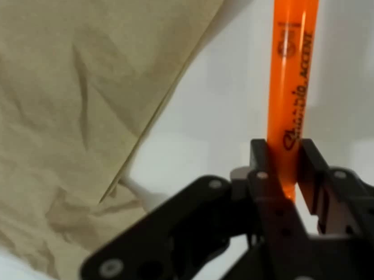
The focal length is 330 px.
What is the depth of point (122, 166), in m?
0.203
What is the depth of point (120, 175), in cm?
20.8
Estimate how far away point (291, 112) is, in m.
0.142
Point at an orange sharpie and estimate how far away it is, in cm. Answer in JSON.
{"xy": [293, 70], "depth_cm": 13.3}
